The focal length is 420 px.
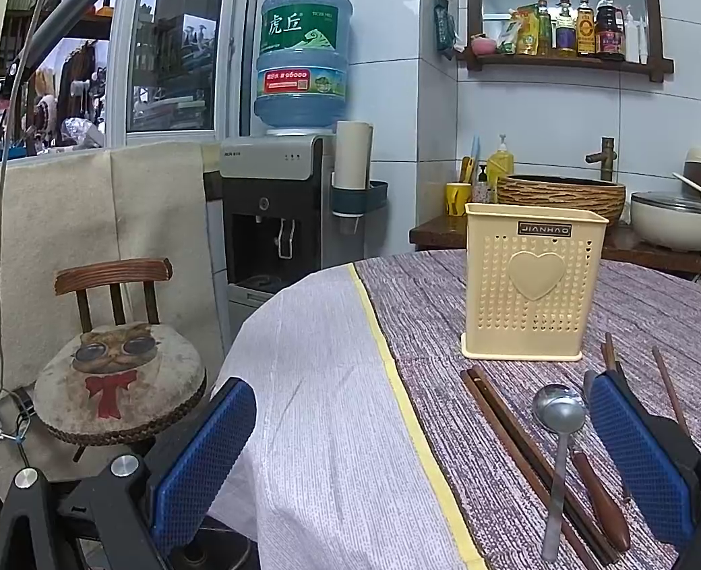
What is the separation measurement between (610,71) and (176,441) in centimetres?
152.8

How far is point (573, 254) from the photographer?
0.353m

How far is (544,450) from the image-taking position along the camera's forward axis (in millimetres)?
269

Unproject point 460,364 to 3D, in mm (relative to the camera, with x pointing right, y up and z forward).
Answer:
(109, -82, 405)

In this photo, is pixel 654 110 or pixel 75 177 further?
pixel 654 110

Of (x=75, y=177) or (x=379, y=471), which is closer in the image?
(x=379, y=471)

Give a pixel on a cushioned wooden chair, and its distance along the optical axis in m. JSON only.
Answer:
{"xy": [117, 380], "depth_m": 0.561}

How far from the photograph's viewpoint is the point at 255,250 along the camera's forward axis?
44.62 inches

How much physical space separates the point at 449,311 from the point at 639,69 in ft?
3.808

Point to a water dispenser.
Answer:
(279, 211)

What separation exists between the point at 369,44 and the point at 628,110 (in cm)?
89.2

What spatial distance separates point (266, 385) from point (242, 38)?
44.37 inches

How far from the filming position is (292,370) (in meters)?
0.406

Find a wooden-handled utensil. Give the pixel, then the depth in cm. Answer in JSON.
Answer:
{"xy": [599, 501], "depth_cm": 20.7}

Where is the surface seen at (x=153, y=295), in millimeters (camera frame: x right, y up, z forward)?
(-406, -25, 780)

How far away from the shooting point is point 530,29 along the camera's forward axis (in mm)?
1081

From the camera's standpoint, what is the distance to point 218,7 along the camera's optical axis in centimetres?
101.0

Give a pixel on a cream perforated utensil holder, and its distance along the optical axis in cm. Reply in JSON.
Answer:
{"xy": [533, 282], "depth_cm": 37.2}

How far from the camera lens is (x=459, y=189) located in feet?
4.199

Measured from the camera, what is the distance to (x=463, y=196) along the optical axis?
1.292 meters

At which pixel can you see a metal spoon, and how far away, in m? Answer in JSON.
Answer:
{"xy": [564, 430], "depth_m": 0.280}

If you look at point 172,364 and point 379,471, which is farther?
point 172,364
